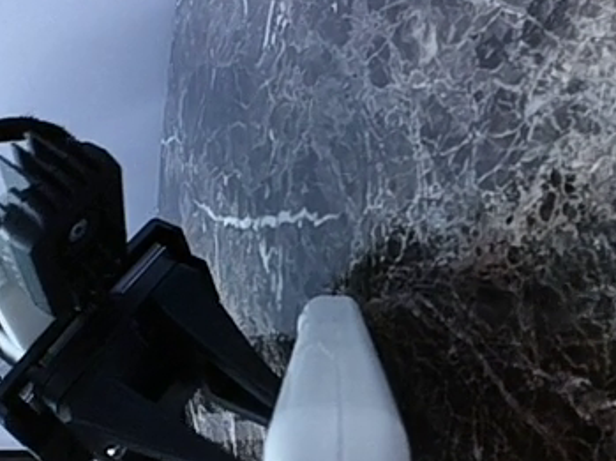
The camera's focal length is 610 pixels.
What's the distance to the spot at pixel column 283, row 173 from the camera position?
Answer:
26 centimetres.
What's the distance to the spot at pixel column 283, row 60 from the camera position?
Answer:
27 centimetres.
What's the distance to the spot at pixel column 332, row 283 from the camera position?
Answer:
21 centimetres.
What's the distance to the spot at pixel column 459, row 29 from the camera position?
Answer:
14 centimetres.
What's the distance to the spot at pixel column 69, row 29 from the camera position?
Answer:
66 centimetres.
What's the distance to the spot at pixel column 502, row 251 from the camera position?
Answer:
12 centimetres.
